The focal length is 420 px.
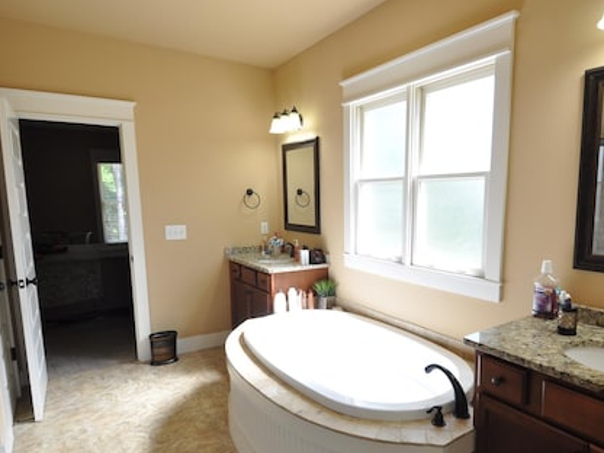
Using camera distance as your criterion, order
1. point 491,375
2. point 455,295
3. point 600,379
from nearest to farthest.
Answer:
point 600,379 < point 491,375 < point 455,295

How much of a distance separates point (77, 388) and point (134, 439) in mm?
1053

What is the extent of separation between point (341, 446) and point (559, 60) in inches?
76.4

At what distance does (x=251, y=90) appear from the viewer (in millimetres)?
4307

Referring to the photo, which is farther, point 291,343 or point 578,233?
point 291,343

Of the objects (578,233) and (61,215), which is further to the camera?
(61,215)

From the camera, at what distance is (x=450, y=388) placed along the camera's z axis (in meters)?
1.98

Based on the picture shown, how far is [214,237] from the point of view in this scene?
4238mm

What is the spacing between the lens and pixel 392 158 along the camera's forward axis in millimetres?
2952

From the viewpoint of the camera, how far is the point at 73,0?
3.12 metres

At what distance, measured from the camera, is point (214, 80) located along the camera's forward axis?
4.15m

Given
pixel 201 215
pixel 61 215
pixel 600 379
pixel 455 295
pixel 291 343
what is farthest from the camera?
pixel 61 215

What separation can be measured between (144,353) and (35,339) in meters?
0.96

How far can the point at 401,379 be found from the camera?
243 centimetres

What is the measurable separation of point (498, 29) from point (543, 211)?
0.94 meters

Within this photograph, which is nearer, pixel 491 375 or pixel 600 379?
pixel 600 379

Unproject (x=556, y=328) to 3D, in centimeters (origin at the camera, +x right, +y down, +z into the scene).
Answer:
(108, 43, 162)

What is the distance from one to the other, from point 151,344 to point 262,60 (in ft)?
9.15

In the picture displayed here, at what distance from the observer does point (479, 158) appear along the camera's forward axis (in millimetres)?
2271

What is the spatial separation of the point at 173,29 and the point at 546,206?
3.06m

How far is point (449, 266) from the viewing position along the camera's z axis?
2.47 m

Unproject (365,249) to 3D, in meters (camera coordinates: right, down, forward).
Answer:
(0.51, 0.18, 3.23)

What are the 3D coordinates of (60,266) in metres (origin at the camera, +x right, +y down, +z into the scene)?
(-2.78, 0.49, 5.33)
